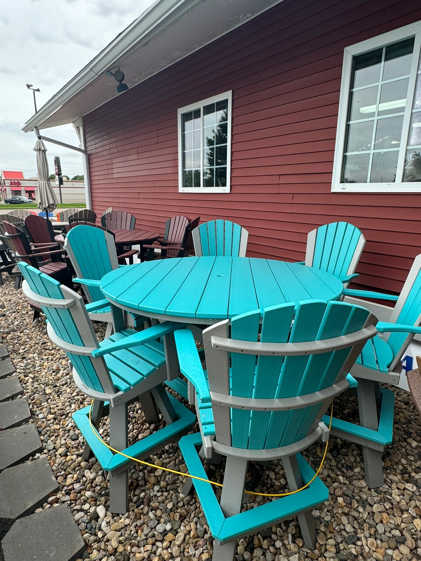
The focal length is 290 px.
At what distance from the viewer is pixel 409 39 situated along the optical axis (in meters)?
2.17

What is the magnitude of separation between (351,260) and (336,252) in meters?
0.20

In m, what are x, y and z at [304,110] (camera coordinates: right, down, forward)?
(0.94, -1.71, 2.94)

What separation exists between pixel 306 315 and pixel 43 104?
768 cm

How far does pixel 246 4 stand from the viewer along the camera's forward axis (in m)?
3.00

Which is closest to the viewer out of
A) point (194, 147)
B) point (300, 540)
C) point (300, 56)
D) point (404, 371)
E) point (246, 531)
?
point (246, 531)

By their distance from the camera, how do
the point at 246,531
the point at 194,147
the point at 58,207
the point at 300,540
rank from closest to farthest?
the point at 246,531 → the point at 300,540 → the point at 194,147 → the point at 58,207

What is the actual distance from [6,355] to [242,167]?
128 inches

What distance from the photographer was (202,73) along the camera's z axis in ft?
13.3

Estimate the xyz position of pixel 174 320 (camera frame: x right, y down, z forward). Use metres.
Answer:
(-0.16, 0.17, 1.29)

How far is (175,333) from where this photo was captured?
1307 millimetres

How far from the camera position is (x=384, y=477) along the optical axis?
4.77 feet

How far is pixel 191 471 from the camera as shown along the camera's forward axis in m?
1.22

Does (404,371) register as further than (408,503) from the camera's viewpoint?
Yes

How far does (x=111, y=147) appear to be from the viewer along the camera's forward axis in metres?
6.80

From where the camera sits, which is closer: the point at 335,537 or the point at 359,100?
the point at 335,537

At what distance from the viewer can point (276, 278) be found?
5.88ft

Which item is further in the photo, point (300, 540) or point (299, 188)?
point (299, 188)

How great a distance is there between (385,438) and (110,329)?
1.75 metres

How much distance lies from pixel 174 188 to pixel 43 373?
11.8ft

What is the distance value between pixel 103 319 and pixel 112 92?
231 inches

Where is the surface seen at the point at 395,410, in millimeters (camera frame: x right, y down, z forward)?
(1250, 880, 1981)

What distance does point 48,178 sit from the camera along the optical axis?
7.35 meters
